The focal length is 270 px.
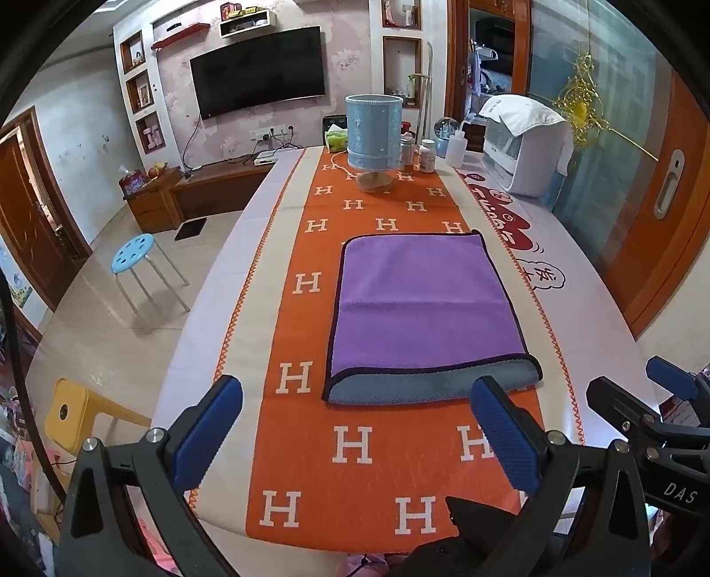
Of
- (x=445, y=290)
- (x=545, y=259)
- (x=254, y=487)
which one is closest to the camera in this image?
(x=254, y=487)

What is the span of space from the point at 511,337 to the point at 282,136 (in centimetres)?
232.7

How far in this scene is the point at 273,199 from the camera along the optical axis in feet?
2.190

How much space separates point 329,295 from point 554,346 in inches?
14.96

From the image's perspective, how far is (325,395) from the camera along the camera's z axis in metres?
0.310

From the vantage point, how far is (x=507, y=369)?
31.6 cm

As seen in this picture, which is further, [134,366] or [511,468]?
[134,366]

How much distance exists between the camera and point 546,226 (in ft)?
1.895

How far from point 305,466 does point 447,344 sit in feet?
0.807

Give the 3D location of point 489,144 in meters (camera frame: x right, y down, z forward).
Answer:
(0.442, -0.510, 0.702)

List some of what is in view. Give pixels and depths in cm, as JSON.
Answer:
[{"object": "purple towel", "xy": [422, 302], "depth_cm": 41.3}, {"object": "white appliance", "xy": [524, 147], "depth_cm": 54.1}, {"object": "orange H-patterned runner", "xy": [355, 444], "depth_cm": 28.5}, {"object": "blue stool", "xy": [132, 253], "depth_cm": 106.9}, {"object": "blue-shaded lamp", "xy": [374, 132], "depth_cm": 52.9}]

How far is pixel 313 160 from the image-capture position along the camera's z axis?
0.853 meters

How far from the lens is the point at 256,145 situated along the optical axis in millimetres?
2004

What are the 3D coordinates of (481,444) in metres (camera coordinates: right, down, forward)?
(0.154, 0.174, 0.271)

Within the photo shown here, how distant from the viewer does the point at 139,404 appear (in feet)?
3.401

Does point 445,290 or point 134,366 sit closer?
point 445,290

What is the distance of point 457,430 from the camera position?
0.287m

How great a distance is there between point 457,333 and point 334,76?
218.6 cm
